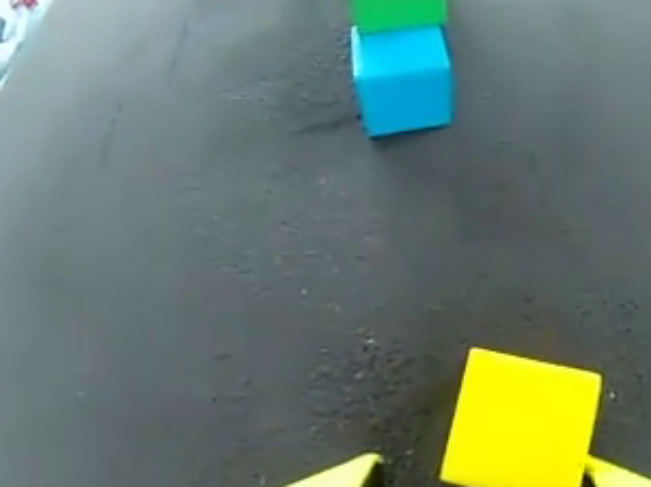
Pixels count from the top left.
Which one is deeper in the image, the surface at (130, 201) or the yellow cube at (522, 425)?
The surface at (130, 201) is more distant.
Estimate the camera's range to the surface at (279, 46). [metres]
Depth: 0.203 metres.
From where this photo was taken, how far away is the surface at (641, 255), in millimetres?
Around 118 millimetres.
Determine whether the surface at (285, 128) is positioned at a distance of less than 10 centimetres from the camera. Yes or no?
No.
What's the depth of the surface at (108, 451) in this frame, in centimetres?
14.4 centimetres, roughly.
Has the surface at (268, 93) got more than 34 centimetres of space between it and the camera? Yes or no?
No.
